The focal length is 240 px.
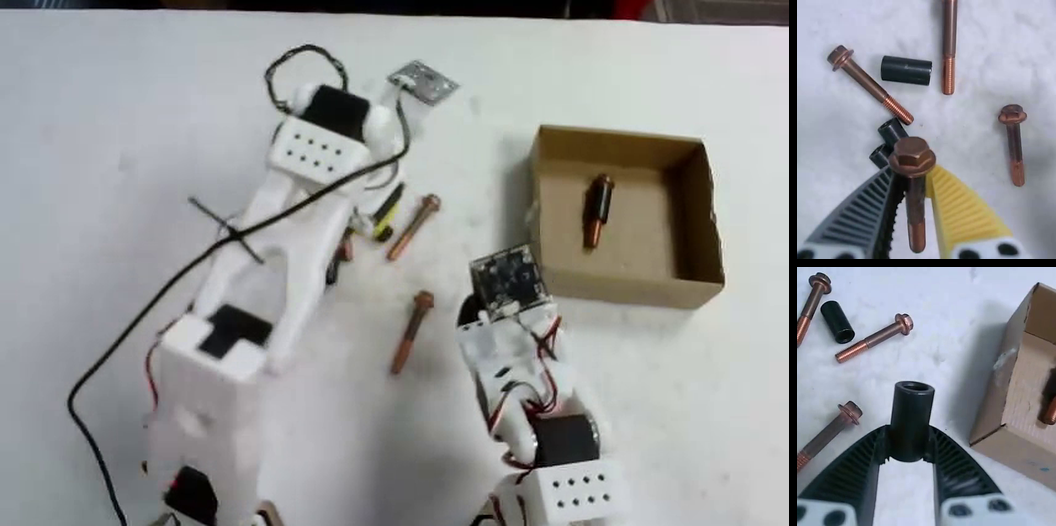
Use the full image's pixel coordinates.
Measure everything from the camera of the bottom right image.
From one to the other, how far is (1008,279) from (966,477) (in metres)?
0.269

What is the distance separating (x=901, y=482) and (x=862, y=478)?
86 mm

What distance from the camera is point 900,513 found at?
0.529ft

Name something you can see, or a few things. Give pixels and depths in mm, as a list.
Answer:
- upright black sleeve [912,407]: 105 mm
- cardboard box [1022,423]: 207 mm

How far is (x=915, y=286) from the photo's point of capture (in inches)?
10.05

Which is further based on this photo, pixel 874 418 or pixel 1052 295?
pixel 1052 295

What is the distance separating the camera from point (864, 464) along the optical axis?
0.316ft

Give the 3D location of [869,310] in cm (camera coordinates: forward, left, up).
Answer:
(23.0, 5.3, 8.1)

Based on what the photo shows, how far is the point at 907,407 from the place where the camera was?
106mm

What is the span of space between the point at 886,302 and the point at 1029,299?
0.424 ft

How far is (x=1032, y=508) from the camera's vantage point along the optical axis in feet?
0.589

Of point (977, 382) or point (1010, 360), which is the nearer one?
point (1010, 360)

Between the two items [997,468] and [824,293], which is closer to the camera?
[997,468]

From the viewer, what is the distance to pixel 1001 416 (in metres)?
0.152

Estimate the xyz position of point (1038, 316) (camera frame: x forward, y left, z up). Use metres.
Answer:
(0.235, -0.105, 0.076)

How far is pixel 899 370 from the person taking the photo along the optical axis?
20.8 cm

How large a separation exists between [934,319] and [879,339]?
2.56 inches

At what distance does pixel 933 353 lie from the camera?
0.731 ft
